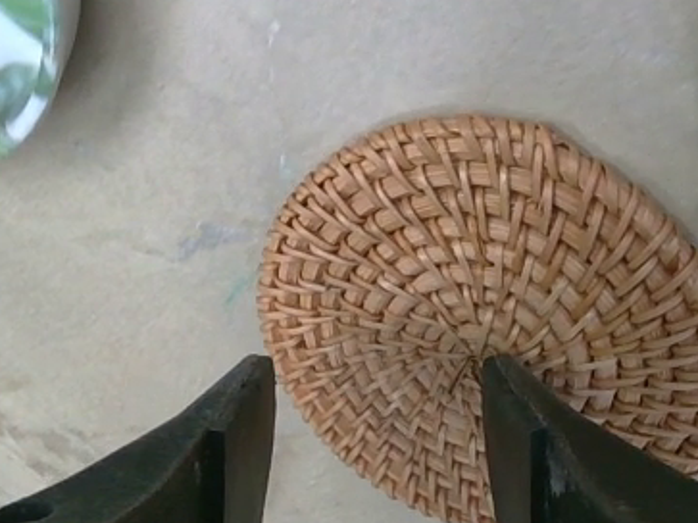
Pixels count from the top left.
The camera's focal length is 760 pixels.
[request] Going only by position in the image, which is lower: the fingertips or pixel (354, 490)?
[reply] Pixel (354, 490)
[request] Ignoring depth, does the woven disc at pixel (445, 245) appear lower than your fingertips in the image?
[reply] No
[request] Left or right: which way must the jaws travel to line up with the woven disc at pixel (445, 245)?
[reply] Right
